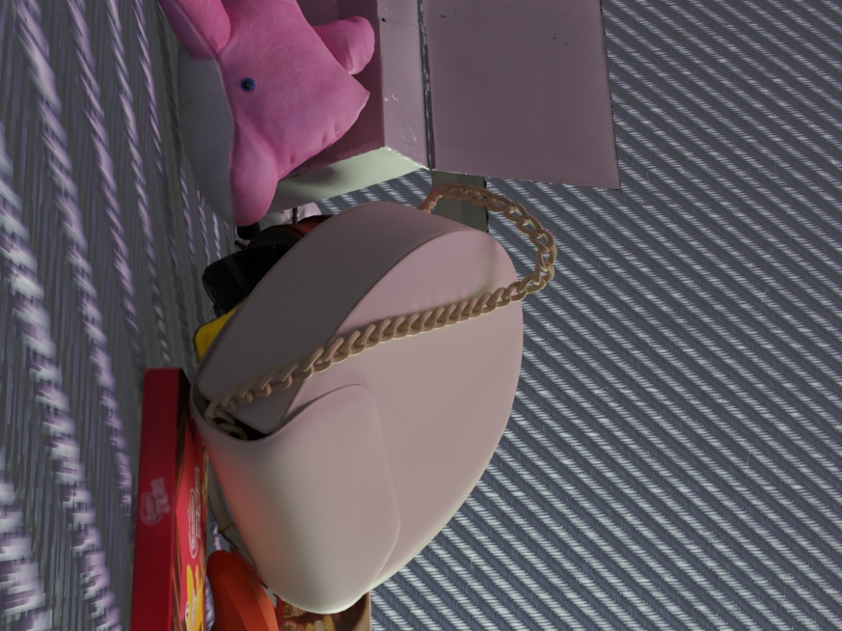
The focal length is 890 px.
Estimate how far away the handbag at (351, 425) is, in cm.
49.8
